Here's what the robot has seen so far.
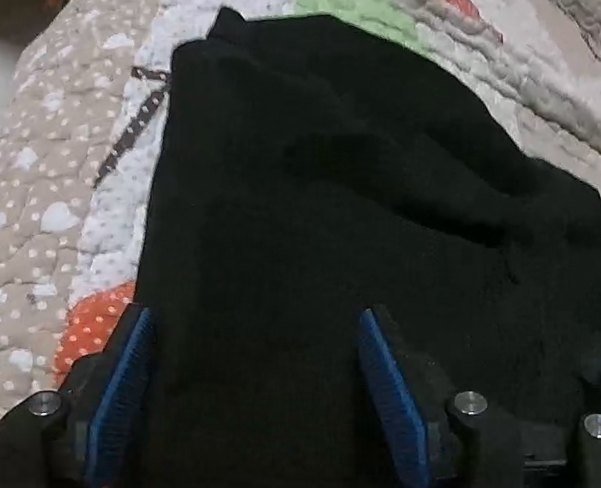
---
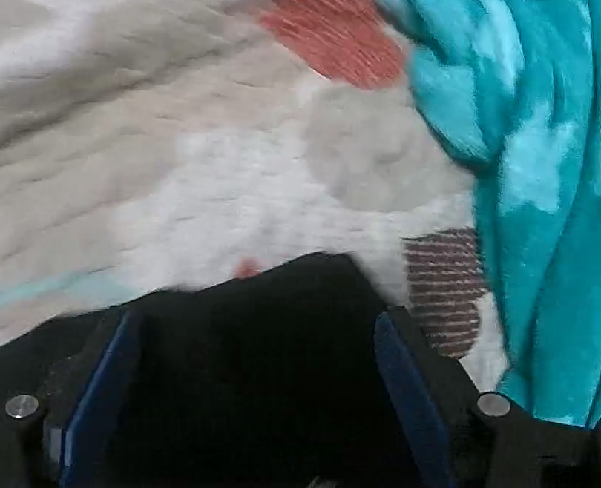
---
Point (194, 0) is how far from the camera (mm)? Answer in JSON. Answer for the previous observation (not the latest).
{"estimate_mm": 200}
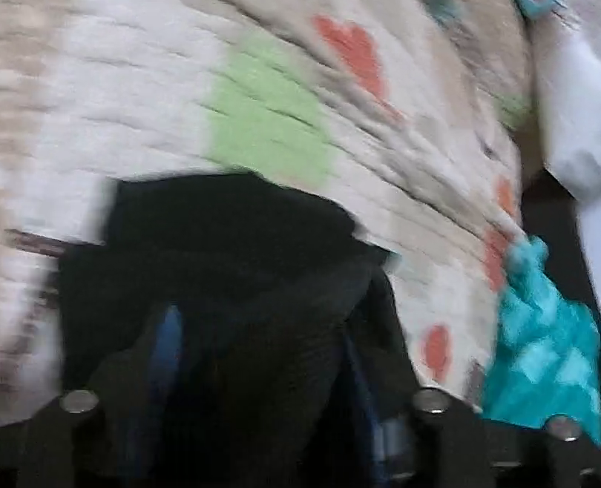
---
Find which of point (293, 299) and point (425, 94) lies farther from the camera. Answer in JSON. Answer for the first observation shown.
{"estimate": "point (425, 94)"}
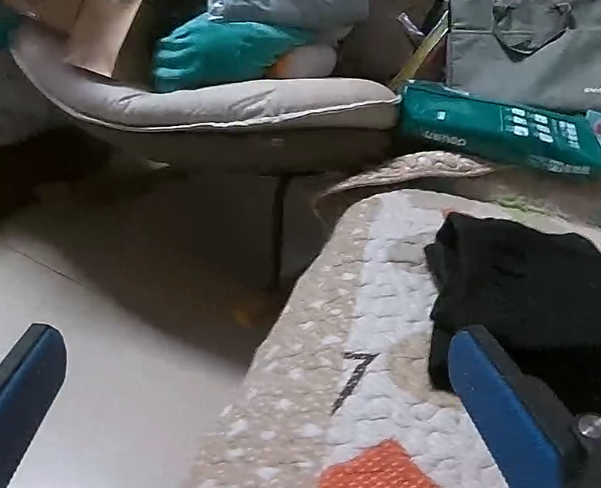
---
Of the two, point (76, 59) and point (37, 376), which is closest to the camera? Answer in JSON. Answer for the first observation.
{"estimate": "point (37, 376)"}
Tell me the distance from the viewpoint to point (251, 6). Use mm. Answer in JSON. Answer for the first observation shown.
{"estimate_mm": 209}
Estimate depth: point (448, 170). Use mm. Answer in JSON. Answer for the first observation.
{"estimate_mm": 189}
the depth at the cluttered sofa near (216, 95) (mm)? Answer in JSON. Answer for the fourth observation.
{"estimate_mm": 596}
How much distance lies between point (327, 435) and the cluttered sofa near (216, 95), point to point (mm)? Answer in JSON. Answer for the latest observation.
{"estimate_mm": 478}
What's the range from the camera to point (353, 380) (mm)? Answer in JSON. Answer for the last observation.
{"estimate_mm": 312}
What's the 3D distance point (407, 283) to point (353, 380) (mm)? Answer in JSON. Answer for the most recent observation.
{"estimate_mm": 130}
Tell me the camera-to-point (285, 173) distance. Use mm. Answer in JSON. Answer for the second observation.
{"estimate_mm": 206}
